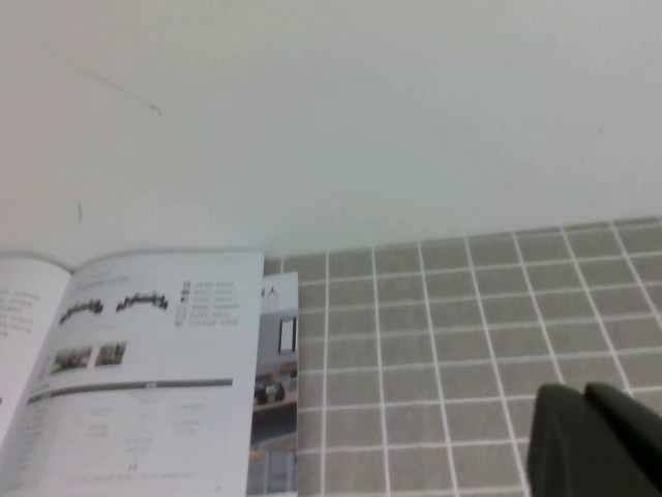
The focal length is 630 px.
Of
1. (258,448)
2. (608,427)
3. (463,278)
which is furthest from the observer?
(463,278)

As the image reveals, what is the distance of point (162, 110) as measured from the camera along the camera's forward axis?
0.538 metres

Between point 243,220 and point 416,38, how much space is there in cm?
24.9

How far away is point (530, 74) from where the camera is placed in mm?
520

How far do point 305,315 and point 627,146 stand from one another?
0.336 metres

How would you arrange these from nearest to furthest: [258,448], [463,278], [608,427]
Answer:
[608,427] → [258,448] → [463,278]

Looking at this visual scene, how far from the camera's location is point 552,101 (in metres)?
0.540

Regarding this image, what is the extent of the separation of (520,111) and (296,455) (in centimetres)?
34.4

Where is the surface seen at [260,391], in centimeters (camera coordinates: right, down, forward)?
(-5.8, 11.0, 53.6)

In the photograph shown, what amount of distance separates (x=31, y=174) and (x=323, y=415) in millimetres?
350

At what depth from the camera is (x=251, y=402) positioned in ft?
1.733

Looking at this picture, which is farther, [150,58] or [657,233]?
[657,233]

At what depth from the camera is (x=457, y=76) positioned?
0.519 metres

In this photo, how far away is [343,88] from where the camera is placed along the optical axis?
0.525 m

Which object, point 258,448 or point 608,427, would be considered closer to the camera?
point 608,427

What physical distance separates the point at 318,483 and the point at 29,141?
1.265 feet

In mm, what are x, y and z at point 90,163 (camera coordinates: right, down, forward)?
(-219, -91, 581)

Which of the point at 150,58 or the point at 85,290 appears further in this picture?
the point at 85,290

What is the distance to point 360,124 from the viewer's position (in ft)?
1.812

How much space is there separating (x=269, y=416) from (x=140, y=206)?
251 millimetres

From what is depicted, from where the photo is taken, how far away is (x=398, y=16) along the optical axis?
1.570ft

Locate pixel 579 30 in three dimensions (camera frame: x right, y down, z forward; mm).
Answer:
(195, -180, 491)

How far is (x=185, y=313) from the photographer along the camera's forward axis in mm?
606
